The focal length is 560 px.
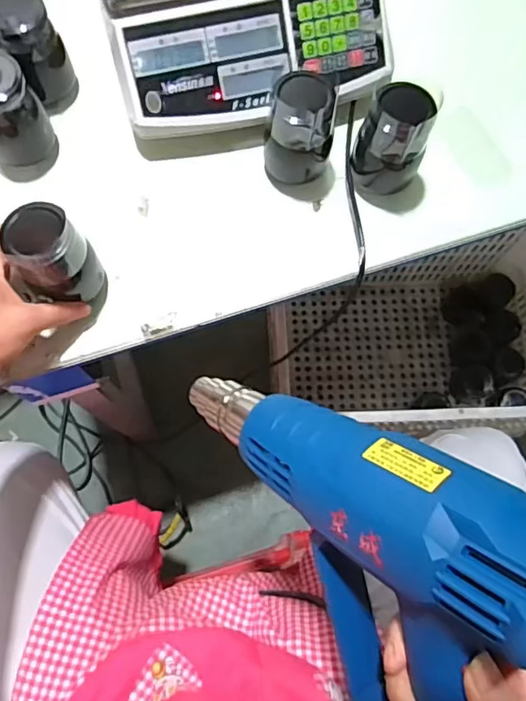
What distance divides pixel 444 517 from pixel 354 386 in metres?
0.91

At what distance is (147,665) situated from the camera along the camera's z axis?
47.6cm

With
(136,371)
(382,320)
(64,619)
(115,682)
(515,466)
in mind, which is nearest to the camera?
(115,682)

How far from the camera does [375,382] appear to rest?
3.773ft

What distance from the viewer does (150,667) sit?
0.47m

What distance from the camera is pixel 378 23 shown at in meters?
0.55

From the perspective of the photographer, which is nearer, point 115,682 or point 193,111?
point 115,682

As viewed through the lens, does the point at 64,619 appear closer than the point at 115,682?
No

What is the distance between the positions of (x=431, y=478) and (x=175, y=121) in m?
0.44

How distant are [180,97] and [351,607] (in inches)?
18.51

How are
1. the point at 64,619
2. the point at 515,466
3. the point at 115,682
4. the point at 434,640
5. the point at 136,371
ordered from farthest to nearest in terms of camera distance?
the point at 136,371, the point at 515,466, the point at 64,619, the point at 115,682, the point at 434,640

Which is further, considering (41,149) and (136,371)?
(136,371)

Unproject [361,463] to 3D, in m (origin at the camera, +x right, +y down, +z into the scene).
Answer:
(0.049, 0.056, 0.278)

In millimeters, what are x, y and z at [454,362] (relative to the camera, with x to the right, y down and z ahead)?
(397, 25, 1161)

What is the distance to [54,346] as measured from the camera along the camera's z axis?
0.52 m

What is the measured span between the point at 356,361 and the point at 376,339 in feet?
0.22

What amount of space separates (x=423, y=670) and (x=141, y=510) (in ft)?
1.67

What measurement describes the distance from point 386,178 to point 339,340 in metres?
0.63

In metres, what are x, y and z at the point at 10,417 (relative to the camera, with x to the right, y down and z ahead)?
(-0.498, 0.133, 1.098)

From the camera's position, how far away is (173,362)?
1027 mm

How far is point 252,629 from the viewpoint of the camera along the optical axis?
55.4cm

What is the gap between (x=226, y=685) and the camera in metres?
0.44

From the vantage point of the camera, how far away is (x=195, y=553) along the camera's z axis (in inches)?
41.31
